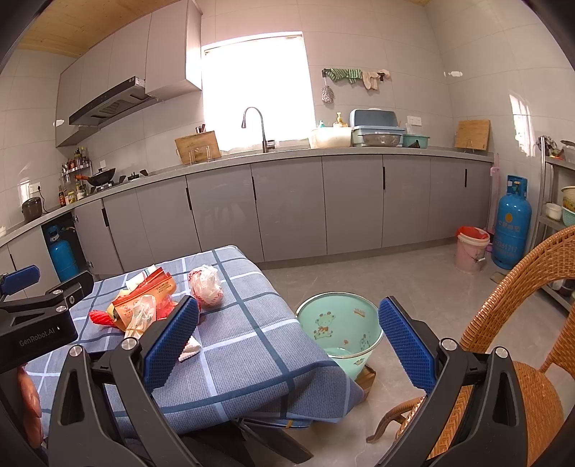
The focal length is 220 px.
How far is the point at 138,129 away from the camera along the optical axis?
1.589m

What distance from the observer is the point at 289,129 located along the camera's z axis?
1.698m

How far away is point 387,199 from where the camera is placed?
4.471ft

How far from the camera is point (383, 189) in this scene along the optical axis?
1339mm

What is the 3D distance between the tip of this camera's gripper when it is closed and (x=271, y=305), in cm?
30.8

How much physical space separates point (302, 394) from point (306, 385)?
21mm

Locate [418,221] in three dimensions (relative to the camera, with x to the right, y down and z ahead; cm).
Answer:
(95.9, -10.8, 142.9)

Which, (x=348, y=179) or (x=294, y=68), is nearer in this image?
(x=348, y=179)

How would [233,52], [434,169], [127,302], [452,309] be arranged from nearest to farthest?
1. [127,302]
2. [452,309]
3. [434,169]
4. [233,52]

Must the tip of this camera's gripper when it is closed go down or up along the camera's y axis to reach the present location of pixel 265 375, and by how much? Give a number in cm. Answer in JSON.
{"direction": "down", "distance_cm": 15.6}

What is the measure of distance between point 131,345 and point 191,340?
0.299 meters

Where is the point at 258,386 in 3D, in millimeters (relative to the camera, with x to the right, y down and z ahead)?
(-39, 201, 247)

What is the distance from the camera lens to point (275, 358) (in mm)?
293

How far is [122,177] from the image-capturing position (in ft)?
4.624

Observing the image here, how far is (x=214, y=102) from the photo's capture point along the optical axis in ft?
5.170

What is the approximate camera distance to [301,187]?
1.322 meters

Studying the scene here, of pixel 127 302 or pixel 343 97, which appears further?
pixel 343 97

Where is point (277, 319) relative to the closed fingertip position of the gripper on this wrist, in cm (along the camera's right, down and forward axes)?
(-2.0, 11.1, 24.7)

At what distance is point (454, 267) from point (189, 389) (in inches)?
64.62

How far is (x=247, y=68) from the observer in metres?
1.479

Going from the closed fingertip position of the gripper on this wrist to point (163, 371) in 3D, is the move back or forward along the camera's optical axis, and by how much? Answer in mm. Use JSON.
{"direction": "back", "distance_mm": 60}

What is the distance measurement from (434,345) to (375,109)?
1.843 metres

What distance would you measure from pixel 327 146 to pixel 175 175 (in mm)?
971

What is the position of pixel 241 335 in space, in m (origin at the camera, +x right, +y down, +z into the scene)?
(-0.079, 0.168, 0.346)

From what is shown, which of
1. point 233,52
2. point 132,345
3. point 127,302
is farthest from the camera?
point 233,52

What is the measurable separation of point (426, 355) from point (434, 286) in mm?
1354

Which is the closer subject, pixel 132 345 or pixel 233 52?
pixel 132 345
